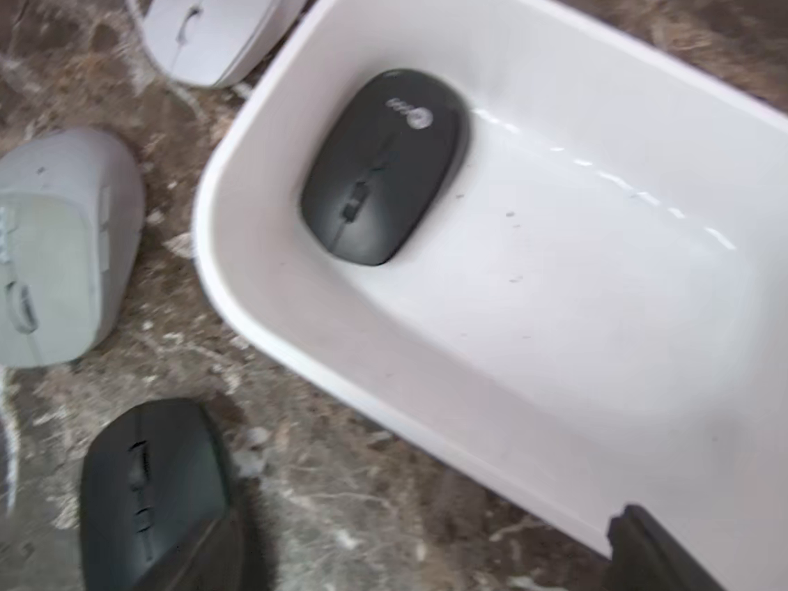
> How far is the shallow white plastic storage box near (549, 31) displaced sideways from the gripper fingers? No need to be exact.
Something like 5 centimetres to the right.
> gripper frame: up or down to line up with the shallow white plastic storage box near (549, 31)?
Move up.
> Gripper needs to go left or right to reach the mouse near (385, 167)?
Looks like left.
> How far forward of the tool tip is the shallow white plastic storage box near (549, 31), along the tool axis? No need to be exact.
Something like 16 centimetres.
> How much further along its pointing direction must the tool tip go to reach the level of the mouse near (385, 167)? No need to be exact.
Approx. 14 centimetres.
